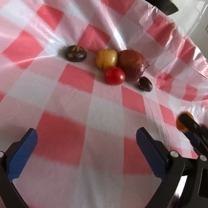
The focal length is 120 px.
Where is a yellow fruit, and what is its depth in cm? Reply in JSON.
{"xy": [106, 58], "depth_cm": 21.5}
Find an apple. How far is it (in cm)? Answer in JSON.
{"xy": [131, 64], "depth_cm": 20.8}
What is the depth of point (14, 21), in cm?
13.4
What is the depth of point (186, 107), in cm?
28.2
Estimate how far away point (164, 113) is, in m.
0.238
